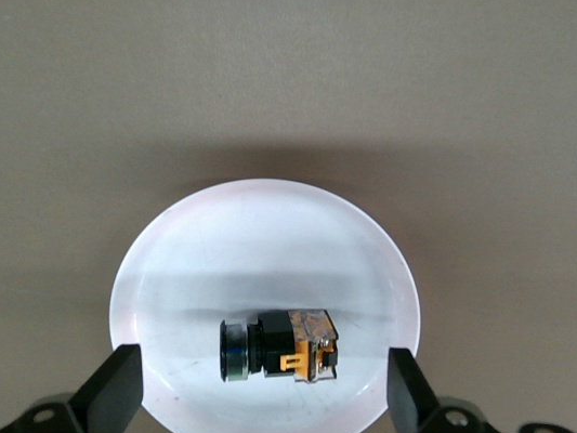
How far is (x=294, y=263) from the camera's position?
260 millimetres

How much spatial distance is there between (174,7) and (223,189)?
10.4cm

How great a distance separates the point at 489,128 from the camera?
0.241 meters

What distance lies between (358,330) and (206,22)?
0.207 m

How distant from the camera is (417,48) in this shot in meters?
0.231

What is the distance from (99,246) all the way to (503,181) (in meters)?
0.250

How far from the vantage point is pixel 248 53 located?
0.764 ft

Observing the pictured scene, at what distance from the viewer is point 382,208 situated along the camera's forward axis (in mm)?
253

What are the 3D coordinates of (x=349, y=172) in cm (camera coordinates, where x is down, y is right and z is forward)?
(-2.6, 3.6, 24.8)

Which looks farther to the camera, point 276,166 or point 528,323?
point 528,323

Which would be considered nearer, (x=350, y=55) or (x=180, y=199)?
(x=350, y=55)

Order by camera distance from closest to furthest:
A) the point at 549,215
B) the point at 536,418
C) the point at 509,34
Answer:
the point at 509,34
the point at 549,215
the point at 536,418

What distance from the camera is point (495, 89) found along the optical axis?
0.773 ft

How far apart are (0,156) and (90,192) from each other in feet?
0.183

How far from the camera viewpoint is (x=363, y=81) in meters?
0.236

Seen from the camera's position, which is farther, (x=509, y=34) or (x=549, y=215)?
(x=549, y=215)

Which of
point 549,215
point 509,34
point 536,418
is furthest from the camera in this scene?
point 536,418

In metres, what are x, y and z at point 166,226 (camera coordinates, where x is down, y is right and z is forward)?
(0.006, -0.071, 0.245)

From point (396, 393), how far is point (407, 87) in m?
0.169

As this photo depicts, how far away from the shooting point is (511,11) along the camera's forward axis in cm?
22.5

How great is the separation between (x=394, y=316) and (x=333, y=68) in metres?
0.155

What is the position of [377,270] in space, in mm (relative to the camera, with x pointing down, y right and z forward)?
(33, 55, 257)

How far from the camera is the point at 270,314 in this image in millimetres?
261
